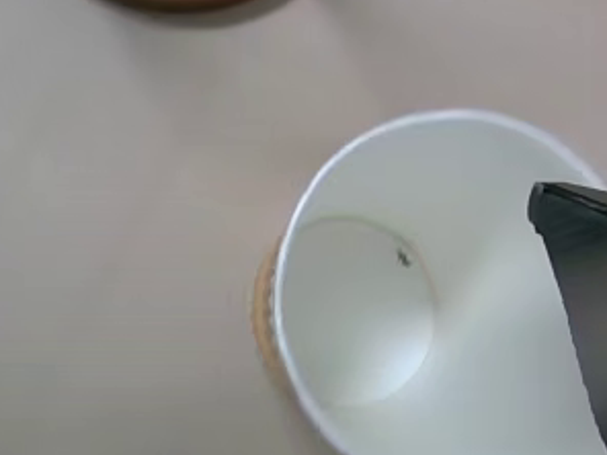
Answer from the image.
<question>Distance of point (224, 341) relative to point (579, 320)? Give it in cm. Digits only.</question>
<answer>14.7</answer>
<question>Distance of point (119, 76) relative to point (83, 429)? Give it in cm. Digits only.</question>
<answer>10.0</answer>
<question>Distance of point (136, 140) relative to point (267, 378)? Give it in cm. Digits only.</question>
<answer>7.7</answer>
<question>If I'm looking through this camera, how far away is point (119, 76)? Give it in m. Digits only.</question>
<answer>0.233</answer>
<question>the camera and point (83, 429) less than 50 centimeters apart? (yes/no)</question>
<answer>yes</answer>
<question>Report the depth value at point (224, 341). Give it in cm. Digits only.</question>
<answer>23.3</answer>
